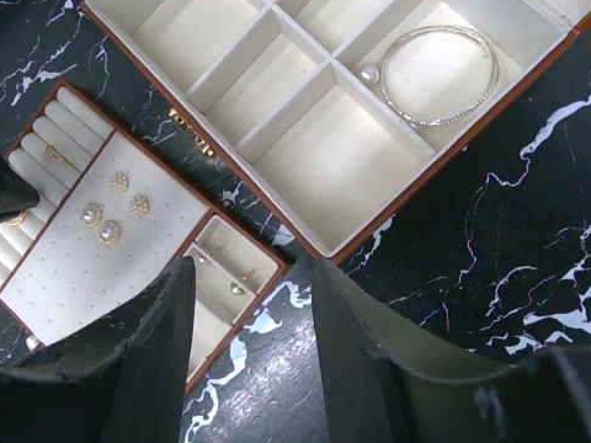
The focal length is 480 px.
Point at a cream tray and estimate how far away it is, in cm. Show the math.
Pixel: (48, 267)
Endpoints: (40, 340), (176, 173)
Size in pixels = sqrt((176 - 40)**2 + (340 - 173)**2) = 215 px
Physical size ~ 15.1 cm
Distance = focal length * physical size / size in pixels = 480 * 15.1 / 215 = 33.7 cm
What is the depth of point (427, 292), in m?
0.30
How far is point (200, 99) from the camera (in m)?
0.32
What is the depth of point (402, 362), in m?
0.07
